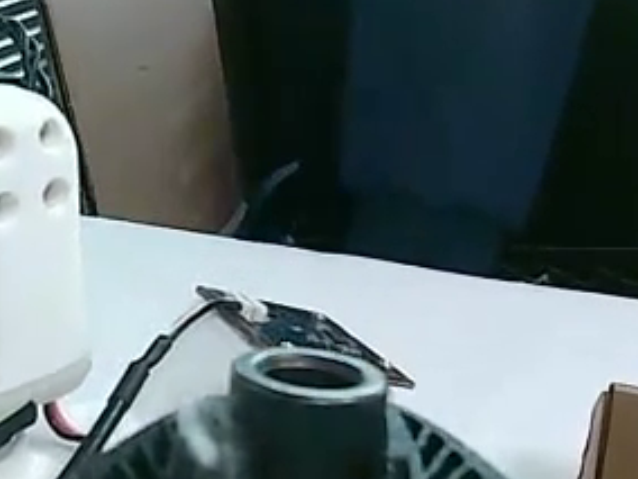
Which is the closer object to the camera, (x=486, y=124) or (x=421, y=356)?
(x=421, y=356)

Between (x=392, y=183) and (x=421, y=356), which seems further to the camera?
(x=392, y=183)

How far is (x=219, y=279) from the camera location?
0.47 metres

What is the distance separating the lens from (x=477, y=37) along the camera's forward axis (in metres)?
0.47

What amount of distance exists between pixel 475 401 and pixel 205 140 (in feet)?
3.83

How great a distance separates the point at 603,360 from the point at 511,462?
0.255 feet

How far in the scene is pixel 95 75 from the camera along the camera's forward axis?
4.022ft

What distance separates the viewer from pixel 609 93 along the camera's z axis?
0.55 meters

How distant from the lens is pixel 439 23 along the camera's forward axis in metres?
0.48

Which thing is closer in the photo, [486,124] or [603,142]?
[486,124]

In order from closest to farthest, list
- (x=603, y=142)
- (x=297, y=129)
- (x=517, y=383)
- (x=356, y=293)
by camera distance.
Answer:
(x=517, y=383), (x=356, y=293), (x=603, y=142), (x=297, y=129)

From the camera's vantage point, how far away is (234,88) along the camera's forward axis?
1595mm

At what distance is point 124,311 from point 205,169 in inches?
42.41

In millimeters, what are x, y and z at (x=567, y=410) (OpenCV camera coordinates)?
(91, 63, 370)

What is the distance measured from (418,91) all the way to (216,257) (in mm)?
127

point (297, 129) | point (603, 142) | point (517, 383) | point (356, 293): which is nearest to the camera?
point (517, 383)

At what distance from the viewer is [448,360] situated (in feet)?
1.32

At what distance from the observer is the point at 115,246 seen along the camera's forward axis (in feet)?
1.64

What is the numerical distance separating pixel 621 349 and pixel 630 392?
11.9cm

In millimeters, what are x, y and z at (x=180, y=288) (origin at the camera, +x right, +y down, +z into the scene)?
(-63, 22, 459)

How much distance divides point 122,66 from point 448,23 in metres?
0.87

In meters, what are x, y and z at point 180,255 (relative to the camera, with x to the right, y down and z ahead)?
(-0.067, 0.008, 0.491)

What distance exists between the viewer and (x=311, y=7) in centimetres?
60.5
